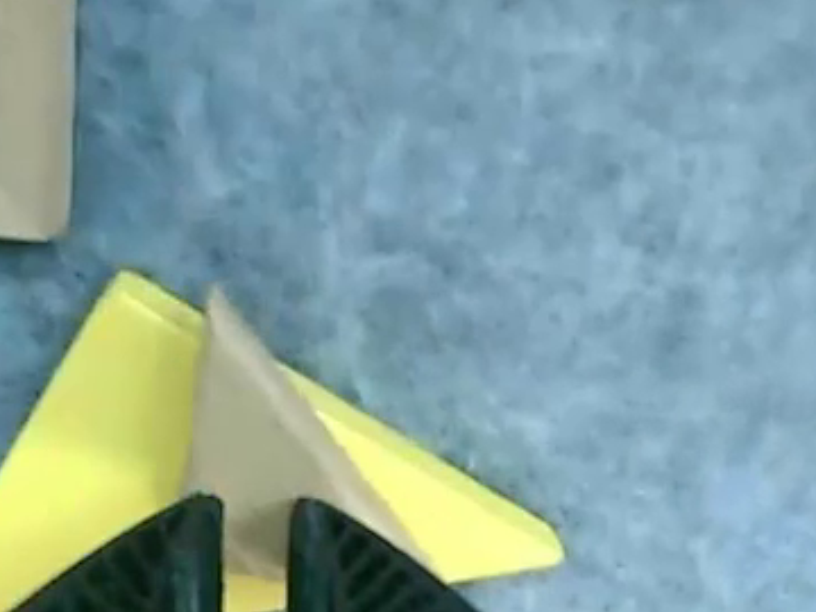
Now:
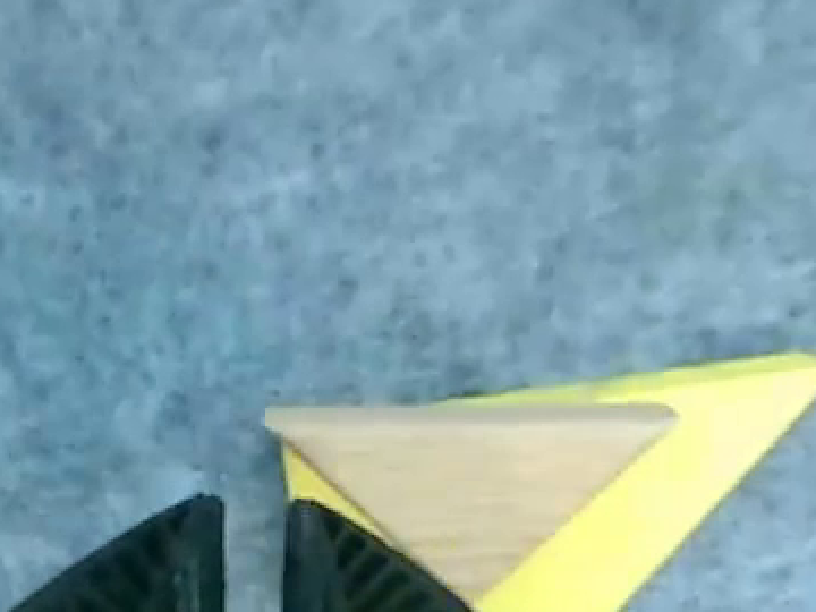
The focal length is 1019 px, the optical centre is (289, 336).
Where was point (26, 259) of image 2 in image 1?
[273, 46]
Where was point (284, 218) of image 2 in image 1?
[568, 82]
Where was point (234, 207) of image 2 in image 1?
[520, 54]
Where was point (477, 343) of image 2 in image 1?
[708, 269]
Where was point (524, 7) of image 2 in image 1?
out of view
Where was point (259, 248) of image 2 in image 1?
[529, 107]
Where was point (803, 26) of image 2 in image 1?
out of view
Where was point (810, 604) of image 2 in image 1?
out of view
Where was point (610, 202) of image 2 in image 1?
out of view
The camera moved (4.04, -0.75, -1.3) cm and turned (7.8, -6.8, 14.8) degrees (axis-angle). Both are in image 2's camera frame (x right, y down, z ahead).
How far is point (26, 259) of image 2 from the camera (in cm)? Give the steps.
Match in image 1: (273, 46)
Lens distortion: small
With the camera's turn undone = (273, 46) rotated by (-7.8, 6.8, -14.8) degrees = (338, 188)
Disparity in x = 338 - 26 = 312 px
Pixels from centre = 338 - 289 = 49 px
Depth = (focal length × move right - pixels from centre × move ahead) / disparity = (1019 × 4.04 - 49 × (-1.3)) / 312 = (4116.76 - (-63.7)) / 312 = 4180.46 / 312 = 13.4 cm
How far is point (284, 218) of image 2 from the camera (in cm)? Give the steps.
Match in image 1: (568, 82)
Lens distortion: small
With the camera's turn undone = (568, 82) rotated by (-7.8, 6.8, -14.8) degrees = (633, 139)
Disparity in x = 633 - 284 = 349 px
Pixels from centre = 633 - 289 = 344 px
Depth = (focal length × move right - pixels from centre × move ahead) / disparity = (1019 × 4.04 - 344 × (-1.3)) / 349 = (4116.76 - (-447.2)) / 349 = 4563.96 / 349 = 13.1 cm
